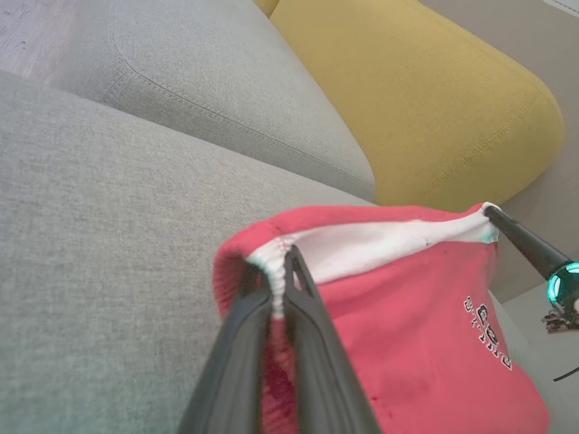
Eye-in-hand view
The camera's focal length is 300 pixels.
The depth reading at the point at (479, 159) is 61.9 cm.
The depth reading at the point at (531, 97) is 56.7 cm.
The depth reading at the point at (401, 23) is 75.6 cm.
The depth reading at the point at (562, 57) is 70.8 cm.
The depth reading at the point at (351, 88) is 79.5 cm.
